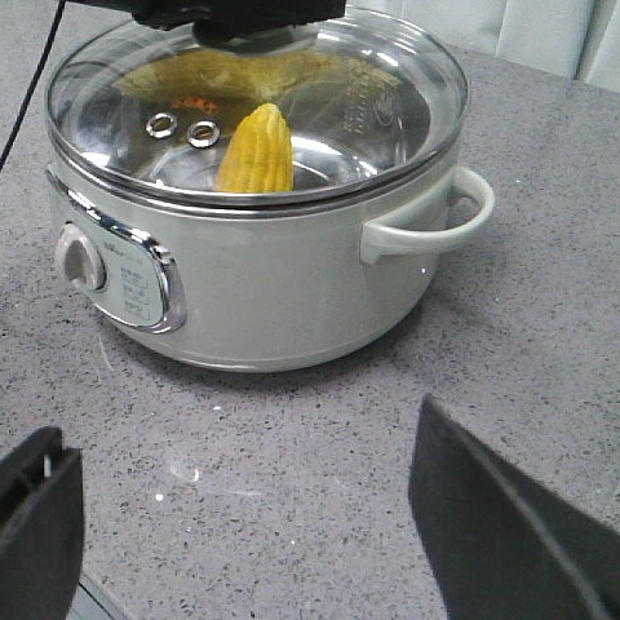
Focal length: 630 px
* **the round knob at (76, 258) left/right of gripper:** left
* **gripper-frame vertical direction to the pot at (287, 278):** down
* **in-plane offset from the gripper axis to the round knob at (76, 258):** left by 9 cm and down by 3 cm
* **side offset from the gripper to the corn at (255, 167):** right by 1 cm
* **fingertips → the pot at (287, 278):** 21 cm
